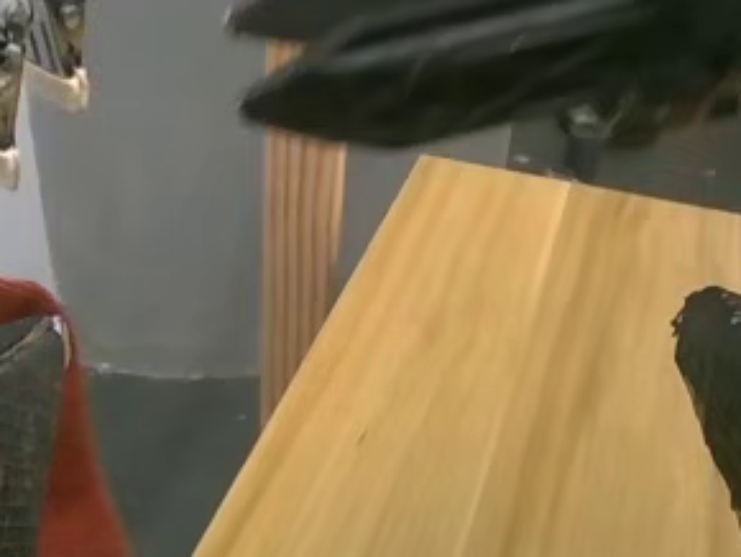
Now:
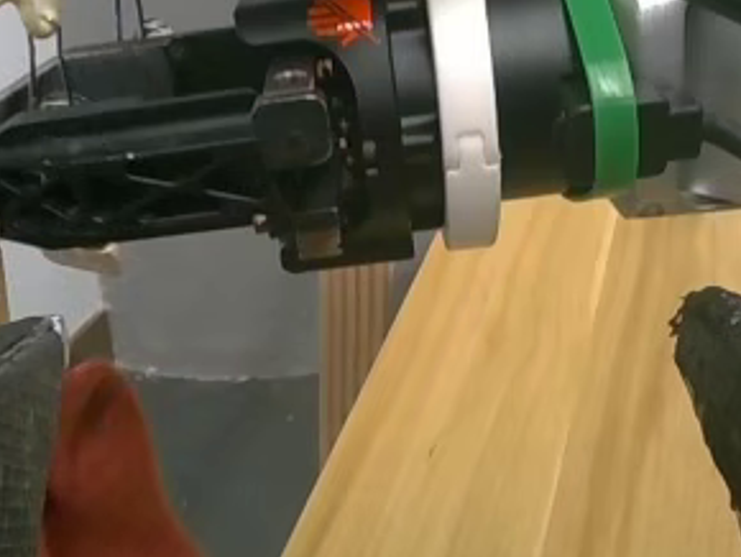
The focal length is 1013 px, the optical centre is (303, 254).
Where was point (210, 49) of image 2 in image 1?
moved
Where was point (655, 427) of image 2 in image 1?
[588, 421]
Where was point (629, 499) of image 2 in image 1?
[558, 490]
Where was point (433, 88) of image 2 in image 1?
moved
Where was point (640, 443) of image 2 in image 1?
[572, 435]
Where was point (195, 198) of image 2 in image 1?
moved
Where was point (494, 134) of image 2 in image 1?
moved
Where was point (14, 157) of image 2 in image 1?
moved
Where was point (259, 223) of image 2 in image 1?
moved
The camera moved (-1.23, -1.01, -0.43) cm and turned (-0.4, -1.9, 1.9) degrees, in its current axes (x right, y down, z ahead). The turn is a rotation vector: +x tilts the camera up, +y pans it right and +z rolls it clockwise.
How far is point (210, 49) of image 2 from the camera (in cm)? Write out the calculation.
Match in image 1: it moved, so can't triangulate
Depth by eye ~ 20.6 cm
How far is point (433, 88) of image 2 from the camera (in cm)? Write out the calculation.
Match in image 1: it moved, so can't triangulate
Depth by eye ~ 18.3 cm
